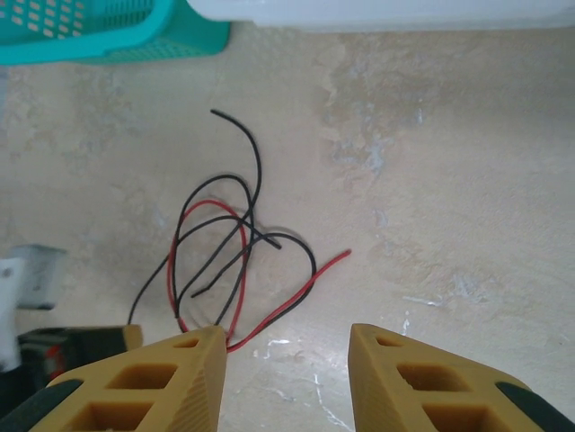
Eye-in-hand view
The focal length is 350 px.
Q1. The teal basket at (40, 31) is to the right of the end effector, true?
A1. nope

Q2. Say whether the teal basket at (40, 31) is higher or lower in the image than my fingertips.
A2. The teal basket at (40, 31) is higher in the image.

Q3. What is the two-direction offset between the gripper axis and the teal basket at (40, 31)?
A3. In the gripper frame, pointing the fingers straight at the teal basket at (40, 31) calls for a shift of 0.262 m to the left and 0.078 m up.

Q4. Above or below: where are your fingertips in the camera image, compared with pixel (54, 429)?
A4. In the camera image, the fingertips are above pixel (54, 429).

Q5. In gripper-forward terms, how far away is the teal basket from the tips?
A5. Moving straight along its axis, the tool tip reaches the level of the teal basket after 0.344 m.

